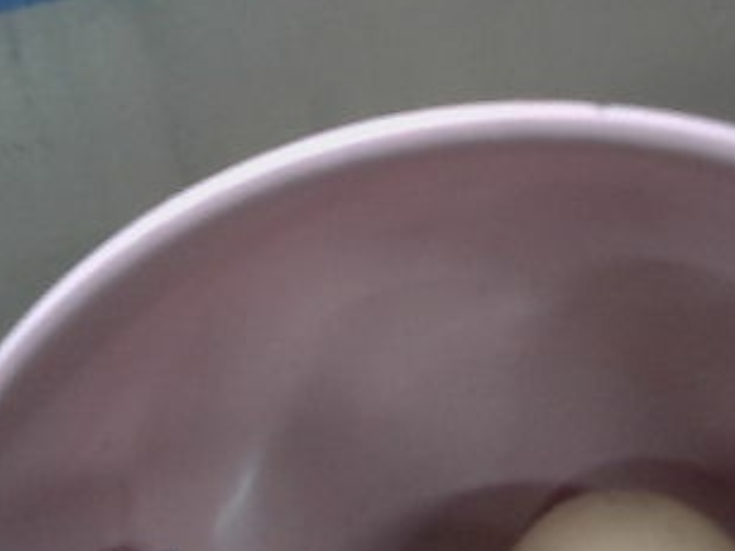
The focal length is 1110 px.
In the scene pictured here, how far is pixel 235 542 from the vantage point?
160mm

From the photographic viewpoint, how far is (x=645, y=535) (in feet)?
0.45

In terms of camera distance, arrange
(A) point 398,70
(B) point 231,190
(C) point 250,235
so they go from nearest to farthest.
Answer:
(B) point 231,190 < (C) point 250,235 < (A) point 398,70

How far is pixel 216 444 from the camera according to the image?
0.15 m

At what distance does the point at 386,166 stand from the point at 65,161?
7.5cm

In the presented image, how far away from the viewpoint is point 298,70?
15.3 centimetres

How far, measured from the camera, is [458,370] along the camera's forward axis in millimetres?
154

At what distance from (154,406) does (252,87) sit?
0.152 feet

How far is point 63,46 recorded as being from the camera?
158 millimetres

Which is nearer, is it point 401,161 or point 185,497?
point 401,161

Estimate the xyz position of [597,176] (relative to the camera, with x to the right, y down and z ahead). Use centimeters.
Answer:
(2.6, -1.1, 12.6)

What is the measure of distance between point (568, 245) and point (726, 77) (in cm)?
3.2

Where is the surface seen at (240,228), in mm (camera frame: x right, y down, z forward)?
(-13, -5, 112)

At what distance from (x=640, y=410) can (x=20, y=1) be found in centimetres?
10.4

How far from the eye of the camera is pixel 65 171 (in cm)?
16.2

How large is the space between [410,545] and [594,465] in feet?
0.10

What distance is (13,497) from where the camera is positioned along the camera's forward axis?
0.407ft

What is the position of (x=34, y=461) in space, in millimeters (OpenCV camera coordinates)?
(-36, 20, 124)

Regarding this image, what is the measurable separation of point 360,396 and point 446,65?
0.156ft

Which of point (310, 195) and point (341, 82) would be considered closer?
point (310, 195)

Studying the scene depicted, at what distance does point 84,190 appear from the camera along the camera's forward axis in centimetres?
16.2

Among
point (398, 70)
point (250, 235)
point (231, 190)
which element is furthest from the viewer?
point (398, 70)

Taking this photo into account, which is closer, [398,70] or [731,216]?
[731,216]
